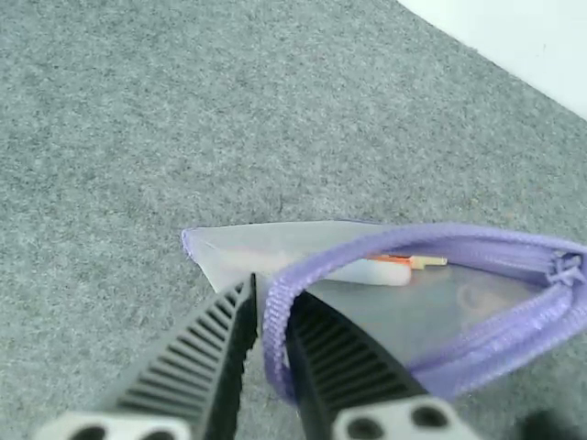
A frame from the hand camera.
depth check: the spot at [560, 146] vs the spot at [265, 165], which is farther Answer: spot at [560, 146]
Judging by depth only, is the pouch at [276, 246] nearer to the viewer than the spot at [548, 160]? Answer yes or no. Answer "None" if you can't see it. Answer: Yes
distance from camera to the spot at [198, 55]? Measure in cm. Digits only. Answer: 34.9
